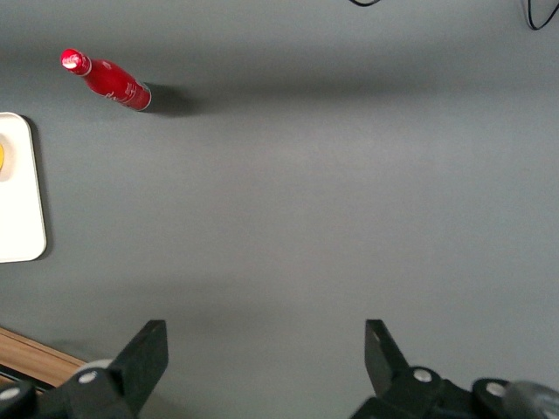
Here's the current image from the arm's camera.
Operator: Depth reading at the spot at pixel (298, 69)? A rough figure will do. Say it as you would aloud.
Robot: fifty-seven centimetres
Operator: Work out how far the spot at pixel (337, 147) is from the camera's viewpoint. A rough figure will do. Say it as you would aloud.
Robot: fifty-nine centimetres
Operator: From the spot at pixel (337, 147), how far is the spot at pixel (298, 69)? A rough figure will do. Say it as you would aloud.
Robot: fourteen centimetres
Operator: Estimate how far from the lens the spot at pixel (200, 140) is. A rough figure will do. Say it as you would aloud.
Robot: fifty-eight centimetres
